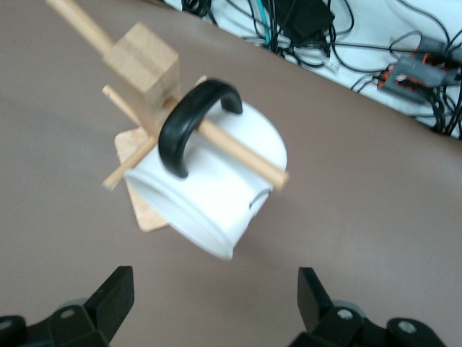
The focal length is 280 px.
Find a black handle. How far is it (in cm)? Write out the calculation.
Position in the image: (186, 116)
Edge pixels: (162, 163), (229, 85)
Apparent span = sqrt((229 - 162)**2 + (163 - 85)**2) = 103 px
Physical span ~ 5.5 cm
Depth = focal length * physical span / apparent span = 280 * 5.5 / 103 = 15.0 cm
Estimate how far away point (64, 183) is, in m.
0.436
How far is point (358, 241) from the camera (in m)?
0.492
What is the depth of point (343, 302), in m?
0.473
